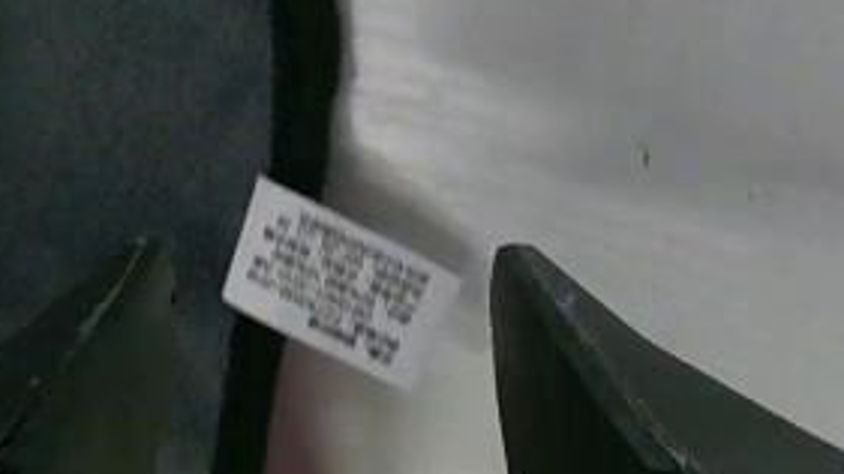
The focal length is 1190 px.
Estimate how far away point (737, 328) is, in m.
0.180
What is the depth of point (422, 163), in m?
0.192
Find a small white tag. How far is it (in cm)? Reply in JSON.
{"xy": [319, 277], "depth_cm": 19.4}
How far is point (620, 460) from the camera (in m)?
0.084
